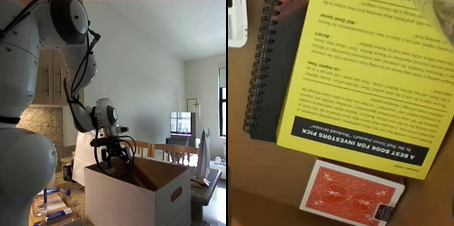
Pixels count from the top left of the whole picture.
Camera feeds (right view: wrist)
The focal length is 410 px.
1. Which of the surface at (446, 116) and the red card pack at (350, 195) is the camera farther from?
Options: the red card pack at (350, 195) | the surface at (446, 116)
the red card pack at (350, 195)
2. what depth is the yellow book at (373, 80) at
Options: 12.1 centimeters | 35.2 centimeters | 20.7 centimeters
35.2 centimeters
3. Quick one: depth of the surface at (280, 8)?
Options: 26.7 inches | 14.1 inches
14.1 inches
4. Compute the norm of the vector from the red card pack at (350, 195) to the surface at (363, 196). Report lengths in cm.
1.3 centimeters
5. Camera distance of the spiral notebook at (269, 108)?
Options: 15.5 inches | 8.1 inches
15.5 inches
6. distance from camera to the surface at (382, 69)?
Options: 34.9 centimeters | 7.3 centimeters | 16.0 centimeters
34.9 centimeters
